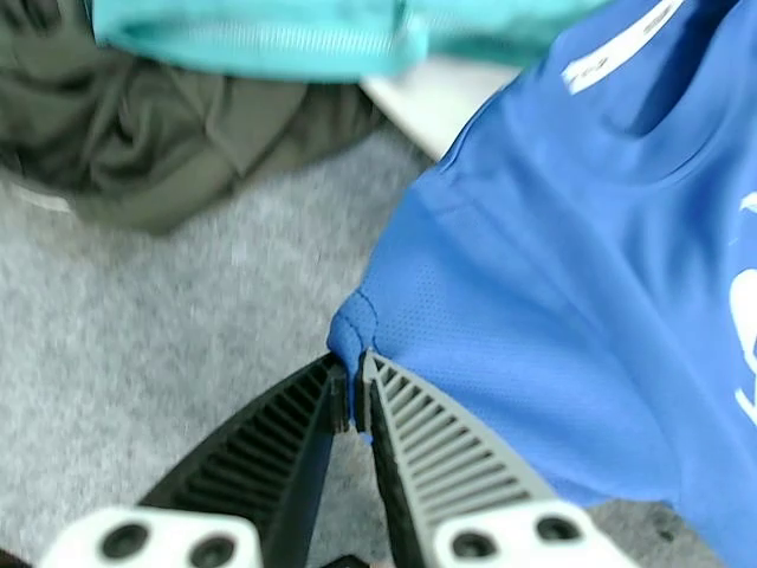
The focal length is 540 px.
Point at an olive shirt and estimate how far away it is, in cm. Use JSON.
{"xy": [153, 143], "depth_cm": 24.5}
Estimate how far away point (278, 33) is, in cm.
23.0
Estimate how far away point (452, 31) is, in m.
0.23
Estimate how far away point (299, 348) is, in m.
0.26
